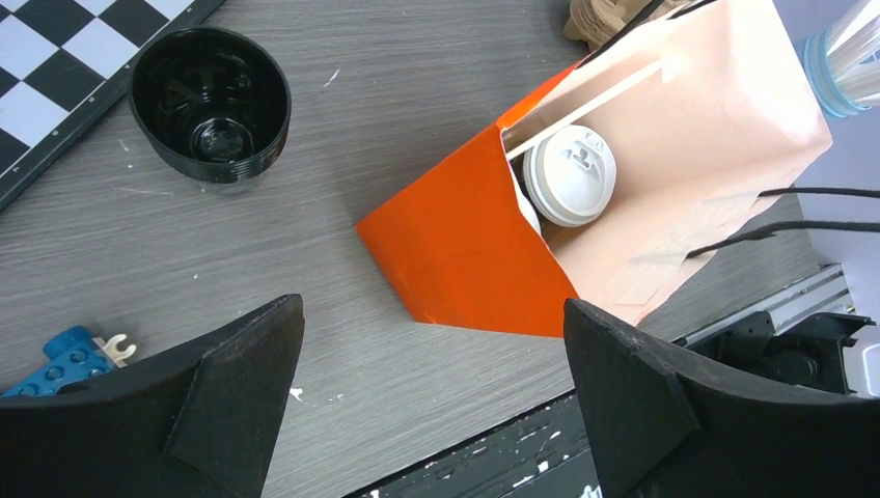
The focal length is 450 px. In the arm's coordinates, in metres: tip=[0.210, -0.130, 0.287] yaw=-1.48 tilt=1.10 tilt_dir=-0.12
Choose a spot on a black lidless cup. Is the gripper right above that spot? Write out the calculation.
Black lidless cup: pixel (209, 92)
Going straight down, the gripper lands at: (318, 324)
Offset right in the picture ≈ -0.098 m
Offset up in the picture ≈ 0.164 m
Picture right, in the arm's axes = (cos(yaw), sin(yaw)) = (cos(-1.48), sin(-1.48)) = (0.091, -0.996)
Picture up, in the arm's axes = (-sin(yaw), cos(yaw)) = (0.996, 0.091)
Move = offset right * picture right + offset up * picture up = -0.098 * (0.091, -0.996) + 0.164 * (0.996, 0.091) = (0.154, 0.113) m
New position = tip + move = (0.210, -0.130) + (0.154, 0.113) = (0.364, -0.017) m
Distance to move = sqrt(0.154^2 + 0.113^2) = 0.191 m
Lined up (within 0.02 m)? 0.191 >= 0.02, so no
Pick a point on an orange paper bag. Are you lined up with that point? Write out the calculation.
Orange paper bag: pixel (694, 93)
Going straight down, the gripper lands at: (318, 324)
Offset right in the picture ≈ 0.220 m
Offset up in the picture ≈ 0.157 m
Picture right, in the arm's axes = (cos(yaw), sin(yaw)) = (cos(-1.48), sin(-1.48)) = (0.091, -0.996)
Picture up, in the arm's axes = (-sin(yaw), cos(yaw)) = (0.996, 0.091)
Move = offset right * picture right + offset up * picture up = 0.220 * (0.091, -0.996) + 0.157 * (0.996, 0.091) = (0.176, -0.205) m
New position = tip + move = (0.210, -0.130) + (0.176, -0.205) = (0.386, -0.335) m
Distance to move = sqrt(0.176^2 + (-0.205)^2) = 0.270 m
Lined up (within 0.02 m)? 0.270 >= 0.02, so no
